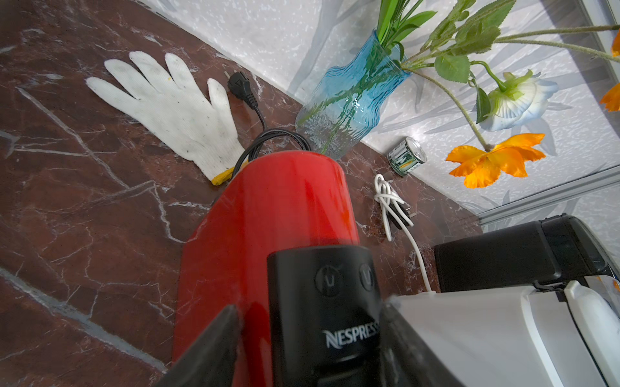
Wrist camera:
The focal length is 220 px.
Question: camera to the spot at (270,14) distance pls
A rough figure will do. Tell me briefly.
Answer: Close to 387 mm.

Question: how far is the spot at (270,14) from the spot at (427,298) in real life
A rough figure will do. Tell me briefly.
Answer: ~513 mm

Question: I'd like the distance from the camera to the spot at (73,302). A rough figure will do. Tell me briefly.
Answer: Approximately 186 mm.

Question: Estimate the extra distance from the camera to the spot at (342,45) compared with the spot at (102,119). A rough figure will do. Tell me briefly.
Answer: Something like 164 mm.

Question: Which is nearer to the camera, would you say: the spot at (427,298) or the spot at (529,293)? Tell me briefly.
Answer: The closer one is the spot at (529,293).

